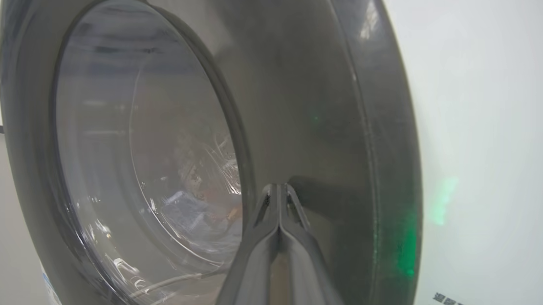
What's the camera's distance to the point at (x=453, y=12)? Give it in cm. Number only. 8.2
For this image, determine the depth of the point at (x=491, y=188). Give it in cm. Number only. 8.4
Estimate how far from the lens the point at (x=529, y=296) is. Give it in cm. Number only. 8.3
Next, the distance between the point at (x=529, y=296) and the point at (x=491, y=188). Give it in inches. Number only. 1.7
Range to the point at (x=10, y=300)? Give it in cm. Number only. 46.4
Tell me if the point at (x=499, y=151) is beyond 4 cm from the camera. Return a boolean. true
